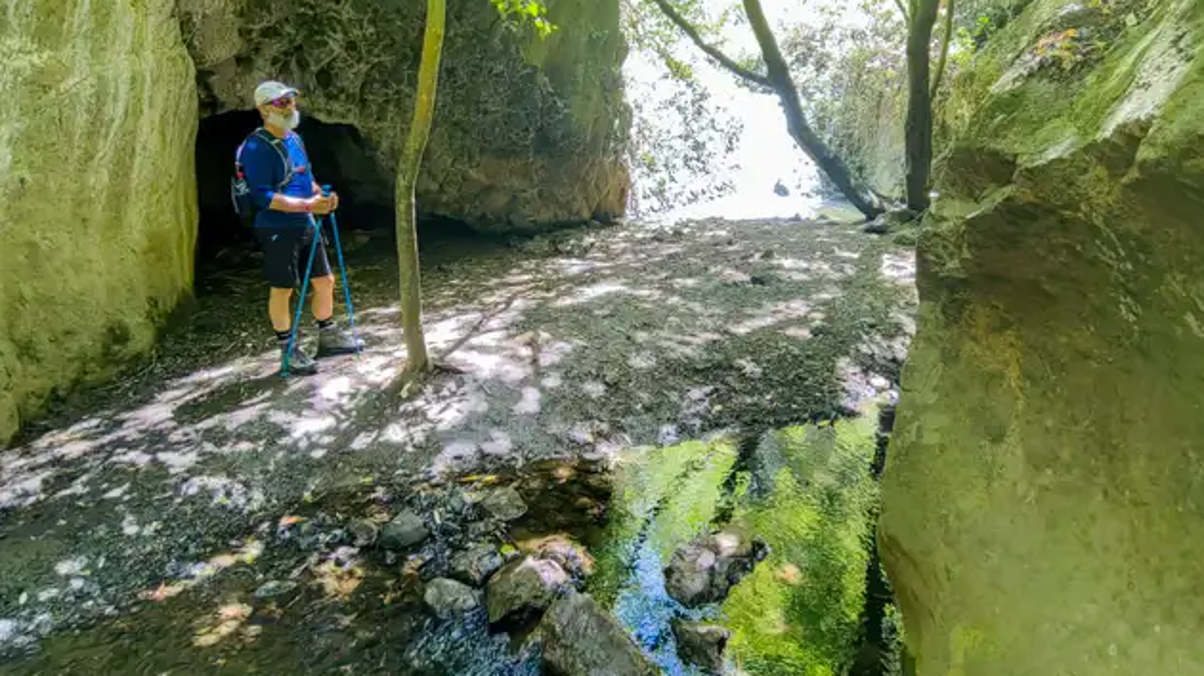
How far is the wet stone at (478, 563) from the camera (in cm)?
374.4
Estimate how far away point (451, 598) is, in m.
3.473
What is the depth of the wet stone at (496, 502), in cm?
431.6
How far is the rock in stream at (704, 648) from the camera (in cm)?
320.7
